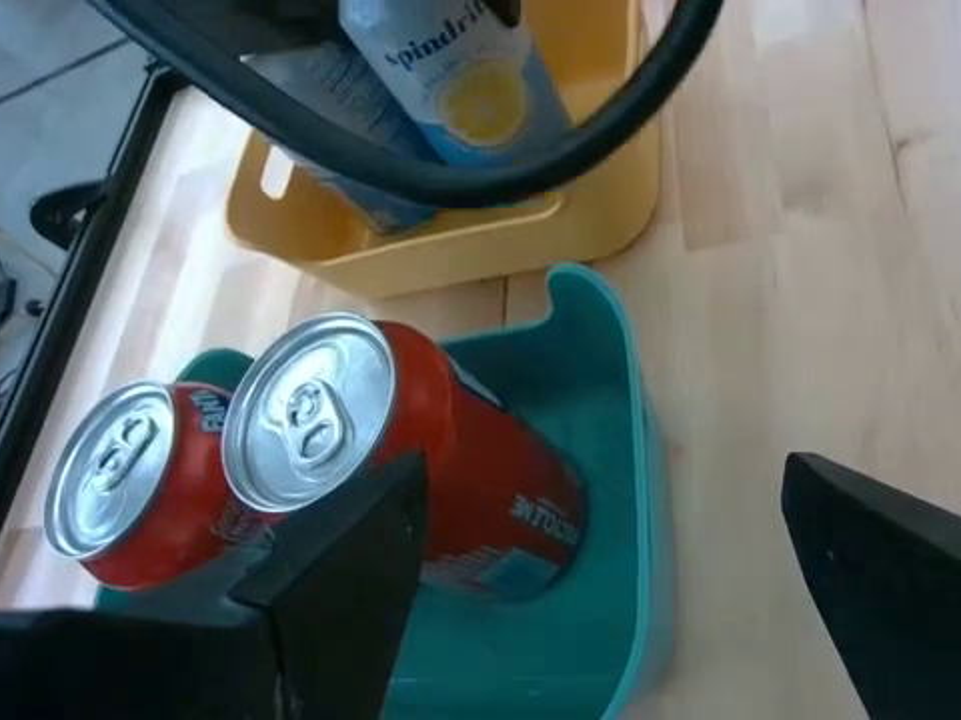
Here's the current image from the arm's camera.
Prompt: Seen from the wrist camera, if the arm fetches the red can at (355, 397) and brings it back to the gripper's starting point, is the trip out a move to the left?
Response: yes

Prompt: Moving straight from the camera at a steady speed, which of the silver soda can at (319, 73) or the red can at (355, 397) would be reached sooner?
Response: the red can

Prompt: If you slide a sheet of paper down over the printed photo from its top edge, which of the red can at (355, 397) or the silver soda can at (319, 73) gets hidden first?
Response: the silver soda can

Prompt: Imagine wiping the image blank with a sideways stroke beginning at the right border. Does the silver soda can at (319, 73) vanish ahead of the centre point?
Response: no

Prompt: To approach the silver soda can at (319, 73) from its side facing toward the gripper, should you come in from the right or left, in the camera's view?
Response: right

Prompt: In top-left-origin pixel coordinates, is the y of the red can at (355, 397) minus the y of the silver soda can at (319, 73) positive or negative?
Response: positive

